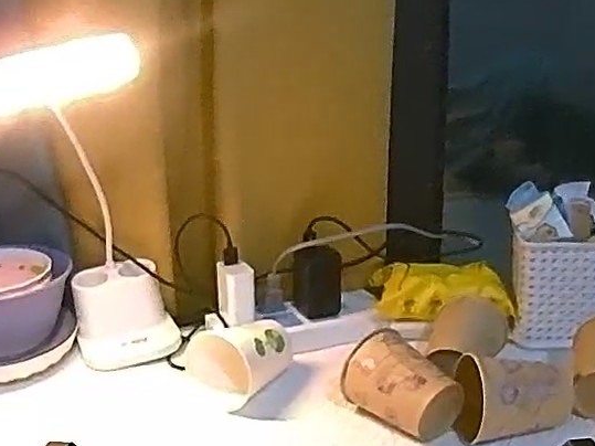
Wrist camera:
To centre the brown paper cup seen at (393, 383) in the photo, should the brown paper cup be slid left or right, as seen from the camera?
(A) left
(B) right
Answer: A
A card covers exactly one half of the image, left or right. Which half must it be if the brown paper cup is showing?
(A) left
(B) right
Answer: A
